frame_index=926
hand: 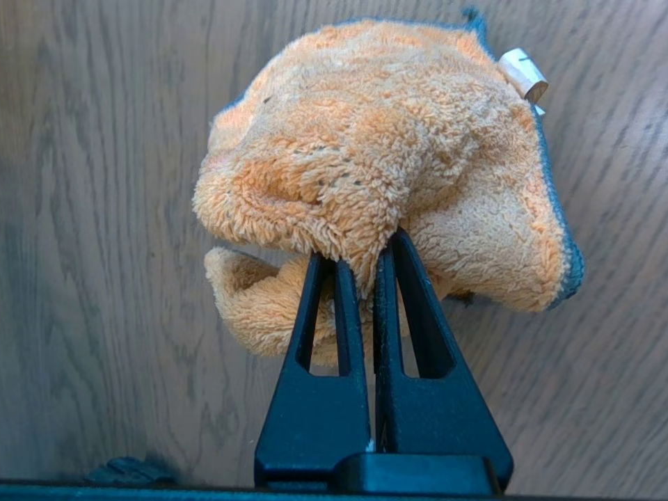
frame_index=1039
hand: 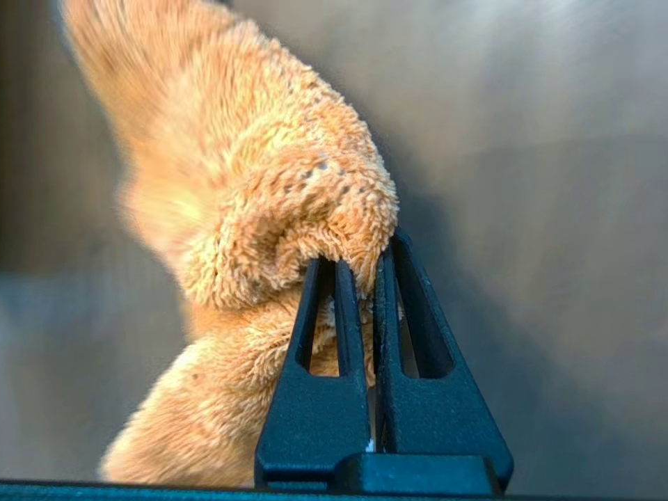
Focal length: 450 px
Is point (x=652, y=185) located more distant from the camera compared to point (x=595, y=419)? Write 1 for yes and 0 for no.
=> 0
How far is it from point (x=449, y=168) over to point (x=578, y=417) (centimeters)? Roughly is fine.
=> 9
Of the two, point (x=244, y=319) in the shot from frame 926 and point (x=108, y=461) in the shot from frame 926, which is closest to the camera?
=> point (x=244, y=319) in the shot from frame 926
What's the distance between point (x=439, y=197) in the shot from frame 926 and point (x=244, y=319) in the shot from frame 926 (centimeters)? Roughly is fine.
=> 6
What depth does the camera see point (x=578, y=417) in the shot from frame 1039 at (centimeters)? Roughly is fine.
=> 15
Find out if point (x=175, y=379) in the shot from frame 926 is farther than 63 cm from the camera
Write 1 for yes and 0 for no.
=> 0
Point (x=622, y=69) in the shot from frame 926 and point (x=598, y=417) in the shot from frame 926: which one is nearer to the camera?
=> point (x=622, y=69) in the shot from frame 926
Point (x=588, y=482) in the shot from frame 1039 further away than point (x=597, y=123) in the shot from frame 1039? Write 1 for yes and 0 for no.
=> 1
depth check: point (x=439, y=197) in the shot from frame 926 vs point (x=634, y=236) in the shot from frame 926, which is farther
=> point (x=634, y=236) in the shot from frame 926
